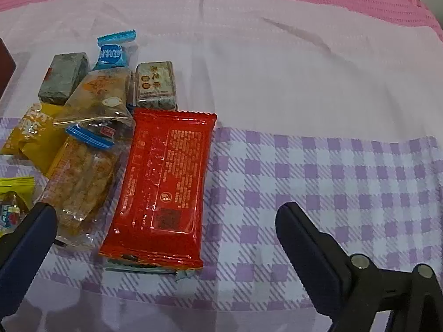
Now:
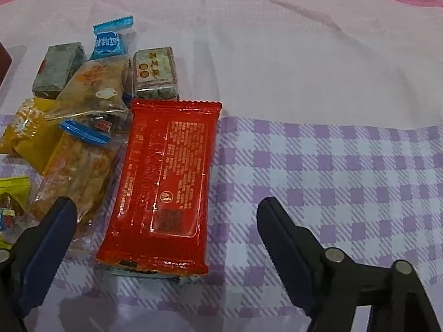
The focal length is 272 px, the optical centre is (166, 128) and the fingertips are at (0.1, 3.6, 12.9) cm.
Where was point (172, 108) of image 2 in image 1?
[171, 118]
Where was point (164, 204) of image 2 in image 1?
[164, 203]
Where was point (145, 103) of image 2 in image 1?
[146, 112]
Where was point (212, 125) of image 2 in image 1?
[207, 134]
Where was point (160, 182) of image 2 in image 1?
[160, 184]
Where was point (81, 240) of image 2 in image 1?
[84, 236]
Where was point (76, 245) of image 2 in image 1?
[79, 241]
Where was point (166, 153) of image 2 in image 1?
[166, 158]
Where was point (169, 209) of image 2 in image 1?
[168, 208]
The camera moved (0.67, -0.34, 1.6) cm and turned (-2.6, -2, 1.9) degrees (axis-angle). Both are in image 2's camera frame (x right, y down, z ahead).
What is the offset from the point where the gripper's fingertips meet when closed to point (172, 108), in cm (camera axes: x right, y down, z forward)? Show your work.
Same point in image 1: (171, 118)
Lens distortion: small
Without the rotation = (171, 118) rotated by (2.6, 2, -1.9) degrees = (180, 105)
Disparity in x = 180 - 172 = 8 px, too small to triangulate
Depth by eye ~ 17.7 cm
Right of the camera = (x - centre x) * depth / focal length = (172 - 166) * 17.7 / 272 = 0.4 cm
Down from the camera = (y - centre y) * depth / focal length = (108 - 128) * 17.7 / 272 = -1.3 cm
From the fingertips = (right, down, depth) - fingertips = (0.4, -1.3, 17.7) - (0.1, 3.6, 12.9) = (0.3, -4.9, 4.8) cm
Between the fingers? no
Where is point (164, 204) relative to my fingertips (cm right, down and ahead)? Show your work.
Same point in image 1: (164, 203)
Lens distortion: small
Without the rotation = (164, 203) rotated by (2.6, 2, -1.9) degrees = (176, 190)
Disparity in y = 190 - 204 = -14 px
Pixels from centre = 190 - 128 = 62 px
Depth = (focal length * move down - pixels from centre * move ahead) / disparity = (272 * (-0.34) - 62 * 1.6) / (-14) = (-92.48 - 99.2) / (-14) = -191.68 / (-14) = 13.7 cm
Right of the camera = (x - centre x) * depth / focal length = (164 - 166) * 13.7 / 272 = -0.1 cm
Down from the camera = (y - centre y) * depth / focal length = (204 - 128) * 13.7 / 272 = 3.8 cm
From the fingertips = (right, down, depth) - fingertips = (-0.1, 3.8, 13.7) - (0.1, 3.6, 12.9) = (-0.2, 0.2, 0.8) cm
Between the fingers? maybe
